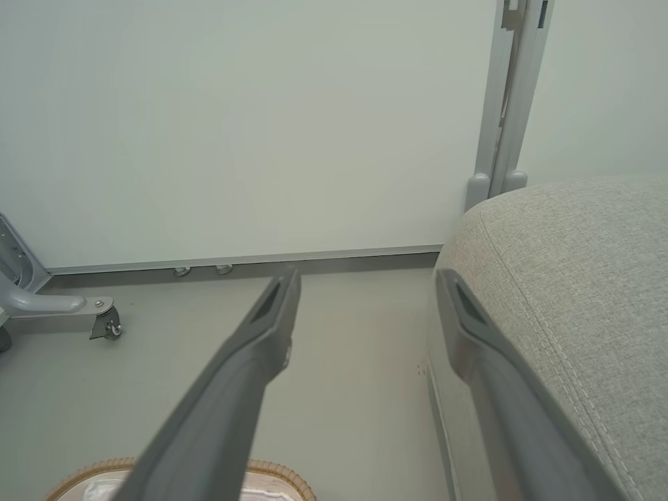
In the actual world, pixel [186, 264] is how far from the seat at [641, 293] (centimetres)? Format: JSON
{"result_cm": 81.6}

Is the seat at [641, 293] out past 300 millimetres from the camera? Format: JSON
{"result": false}

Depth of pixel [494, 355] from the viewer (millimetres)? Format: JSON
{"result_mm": 70}

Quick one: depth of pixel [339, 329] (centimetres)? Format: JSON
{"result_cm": 69.1}

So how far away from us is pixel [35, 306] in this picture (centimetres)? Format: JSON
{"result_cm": 72.2}

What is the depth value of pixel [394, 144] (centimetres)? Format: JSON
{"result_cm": 62.2}

